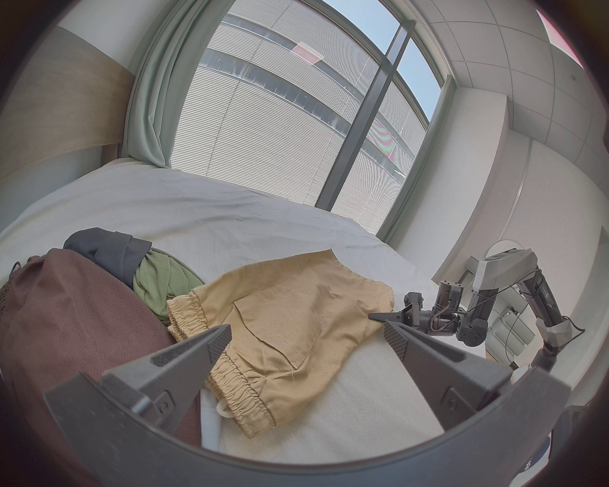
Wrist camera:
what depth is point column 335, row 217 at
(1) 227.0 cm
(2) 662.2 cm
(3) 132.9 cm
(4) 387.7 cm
(3) 132.9 cm

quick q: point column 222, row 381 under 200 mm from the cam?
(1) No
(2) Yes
(2) Yes

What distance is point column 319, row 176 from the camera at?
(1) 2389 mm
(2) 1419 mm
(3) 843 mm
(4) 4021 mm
(2) 1419 mm

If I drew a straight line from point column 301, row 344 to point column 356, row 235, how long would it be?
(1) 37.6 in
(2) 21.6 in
(1) 37.6 in

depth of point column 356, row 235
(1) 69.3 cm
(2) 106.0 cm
(2) 106.0 cm

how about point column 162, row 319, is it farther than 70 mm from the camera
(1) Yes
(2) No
(1) Yes

